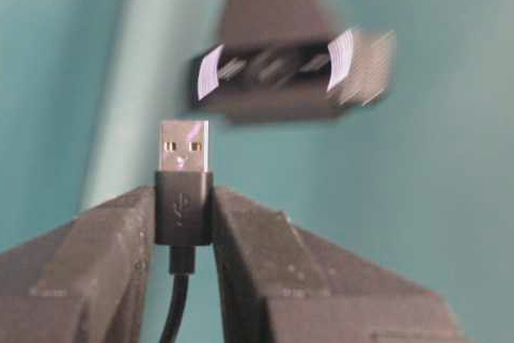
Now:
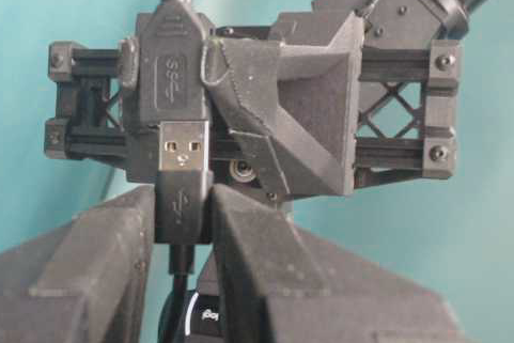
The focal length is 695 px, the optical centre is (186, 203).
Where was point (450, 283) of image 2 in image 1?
[466, 102]
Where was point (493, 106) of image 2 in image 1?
out of view
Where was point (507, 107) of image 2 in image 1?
out of view
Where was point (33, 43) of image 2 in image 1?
out of view
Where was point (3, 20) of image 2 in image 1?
out of view
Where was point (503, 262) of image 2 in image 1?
out of view
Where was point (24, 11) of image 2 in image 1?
out of view
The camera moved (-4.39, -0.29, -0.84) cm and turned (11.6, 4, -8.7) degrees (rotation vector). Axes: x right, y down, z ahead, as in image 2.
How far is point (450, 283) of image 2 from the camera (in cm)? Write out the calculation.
In image 1: (466, 102)
Lens distortion: small
Corrected for the turn = (466, 102) rotated by (-11.6, -4, 8.7) degrees = (412, 282)
Shift in x = 412 − 450 = -38 px
Pixels from centre = 412 − 186 = 226 px
Depth = (focal length × move right − pixels from centre × move ahead) / shift = (695 × (-4.39) − 226 × (-0.84)) / (-38) = (-3051.05 − (-189.84)) / (-38) = -2861.21 / (-38) = 75.3 cm
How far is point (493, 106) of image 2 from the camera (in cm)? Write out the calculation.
In image 1: out of view, so can't triangulate
Depth ≈ 75.9 cm
